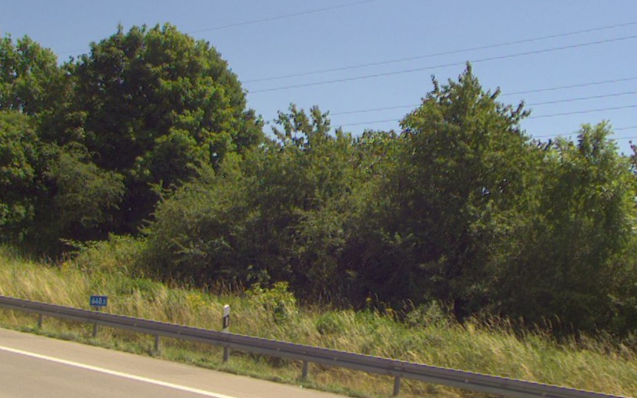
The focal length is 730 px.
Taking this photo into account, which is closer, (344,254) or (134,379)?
(134,379)

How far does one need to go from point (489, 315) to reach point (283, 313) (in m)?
5.85

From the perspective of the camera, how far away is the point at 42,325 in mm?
18381

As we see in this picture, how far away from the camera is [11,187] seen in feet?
128

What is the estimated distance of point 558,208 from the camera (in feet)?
65.6

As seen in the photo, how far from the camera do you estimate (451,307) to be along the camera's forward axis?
21479mm

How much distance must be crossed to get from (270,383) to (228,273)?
10459 mm

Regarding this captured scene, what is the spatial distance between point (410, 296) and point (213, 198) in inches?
338

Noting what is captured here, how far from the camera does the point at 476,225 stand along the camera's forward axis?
21.4 metres

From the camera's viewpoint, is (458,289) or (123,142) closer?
(458,289)

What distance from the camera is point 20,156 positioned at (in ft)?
131

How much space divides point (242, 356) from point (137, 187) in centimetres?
2562

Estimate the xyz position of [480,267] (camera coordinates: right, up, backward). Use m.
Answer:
(4.78, -1.99, -21.86)

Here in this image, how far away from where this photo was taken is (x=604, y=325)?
1990cm

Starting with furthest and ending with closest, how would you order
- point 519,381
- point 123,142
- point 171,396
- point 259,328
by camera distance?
1. point 123,142
2. point 259,328
3. point 519,381
4. point 171,396

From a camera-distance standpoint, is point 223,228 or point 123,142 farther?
point 123,142

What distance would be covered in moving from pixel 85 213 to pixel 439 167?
70.5 ft

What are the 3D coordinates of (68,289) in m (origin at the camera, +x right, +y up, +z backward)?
(-7.93, -2.74, -22.76)

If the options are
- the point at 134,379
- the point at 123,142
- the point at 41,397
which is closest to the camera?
the point at 41,397

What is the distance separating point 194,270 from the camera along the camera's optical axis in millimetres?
26645

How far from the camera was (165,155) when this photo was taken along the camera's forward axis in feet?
133

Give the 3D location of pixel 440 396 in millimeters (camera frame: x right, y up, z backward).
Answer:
(2571, -4012, -15197)

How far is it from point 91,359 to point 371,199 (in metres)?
12.0
